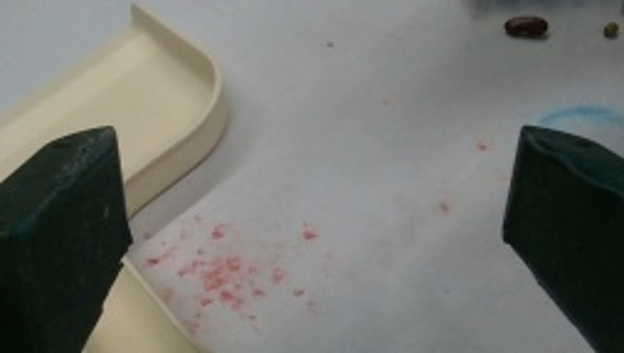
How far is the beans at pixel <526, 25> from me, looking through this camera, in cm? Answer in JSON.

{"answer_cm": 22.3}

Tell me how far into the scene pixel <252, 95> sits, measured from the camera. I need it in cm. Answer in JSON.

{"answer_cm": 22.9}

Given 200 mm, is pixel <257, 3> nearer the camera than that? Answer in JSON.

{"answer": false}

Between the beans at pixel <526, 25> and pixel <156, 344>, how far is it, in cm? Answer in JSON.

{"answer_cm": 18.6}

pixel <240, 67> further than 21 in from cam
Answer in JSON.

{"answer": false}

